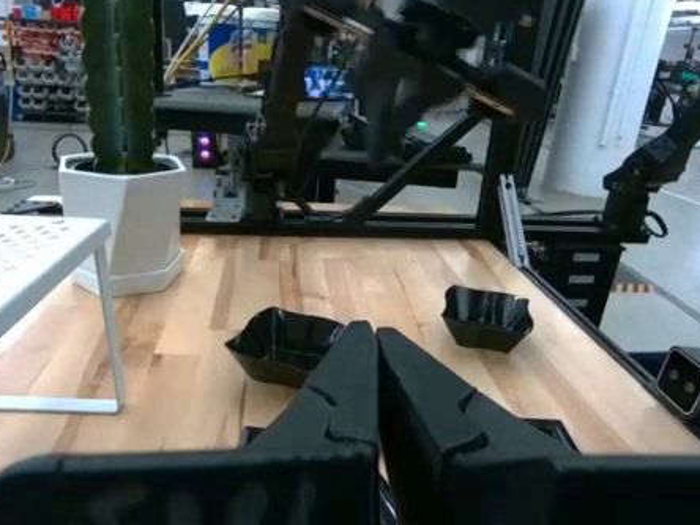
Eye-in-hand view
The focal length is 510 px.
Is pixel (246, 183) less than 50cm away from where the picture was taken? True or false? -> false
